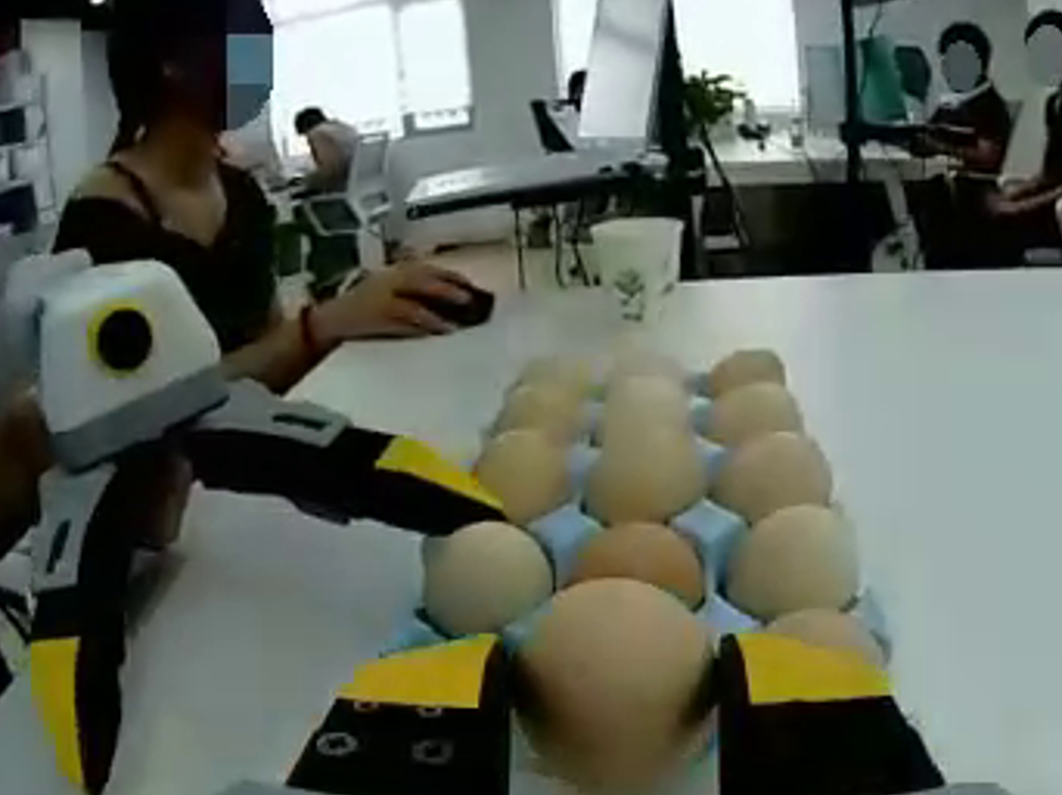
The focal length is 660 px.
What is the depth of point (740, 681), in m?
0.094
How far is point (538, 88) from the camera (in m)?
4.420
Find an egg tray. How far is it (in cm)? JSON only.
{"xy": [709, 526], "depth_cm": 20.6}
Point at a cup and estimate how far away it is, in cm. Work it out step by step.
Pixel: (635, 246)
Endpoints: (636, 218), (636, 321)
Apparent size = 321 - 218 = 103 px
True size ≈ 7.7 cm
Depth = focal length × true size / apparent size = 660 × 7.7 / 103 = 49.3 cm
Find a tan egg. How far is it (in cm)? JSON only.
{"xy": [613, 659], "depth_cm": 10.3}
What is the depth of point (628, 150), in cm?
68.5
